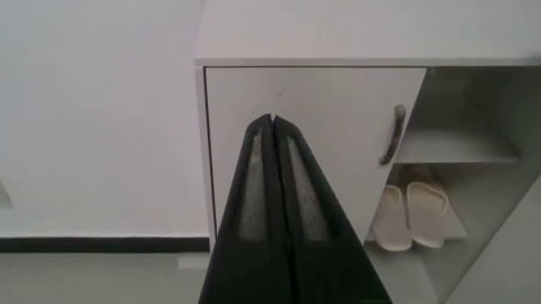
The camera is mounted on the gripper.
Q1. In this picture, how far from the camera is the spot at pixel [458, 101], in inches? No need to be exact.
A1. roughly 31 in

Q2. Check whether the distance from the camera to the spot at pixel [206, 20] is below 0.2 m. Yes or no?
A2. no

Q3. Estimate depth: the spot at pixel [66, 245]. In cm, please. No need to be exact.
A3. roughly 106 cm

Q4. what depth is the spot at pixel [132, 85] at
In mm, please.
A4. roughly 746 mm

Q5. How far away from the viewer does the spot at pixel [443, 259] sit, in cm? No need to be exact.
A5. roughly 90 cm

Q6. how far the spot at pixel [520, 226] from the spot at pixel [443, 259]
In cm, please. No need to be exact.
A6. roughly 27 cm

